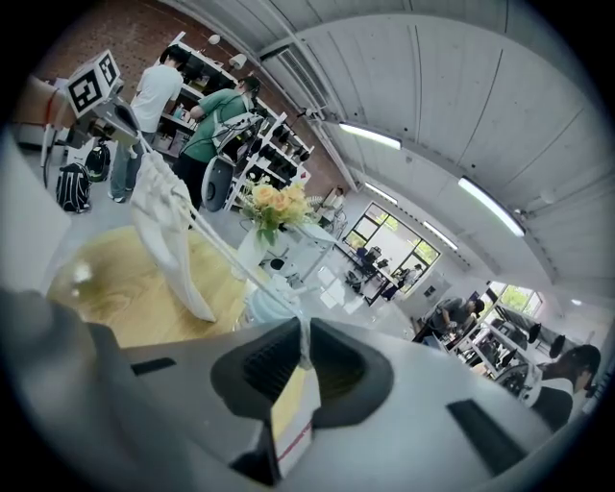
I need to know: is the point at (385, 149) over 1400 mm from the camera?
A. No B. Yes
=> B
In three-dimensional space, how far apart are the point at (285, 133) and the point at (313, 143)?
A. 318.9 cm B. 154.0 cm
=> B
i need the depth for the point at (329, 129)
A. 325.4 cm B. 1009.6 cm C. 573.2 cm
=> A
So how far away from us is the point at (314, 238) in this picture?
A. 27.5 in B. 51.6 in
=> B
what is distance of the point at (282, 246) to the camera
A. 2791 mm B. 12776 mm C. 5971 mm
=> A
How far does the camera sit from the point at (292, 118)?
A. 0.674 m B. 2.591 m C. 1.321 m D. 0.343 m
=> B
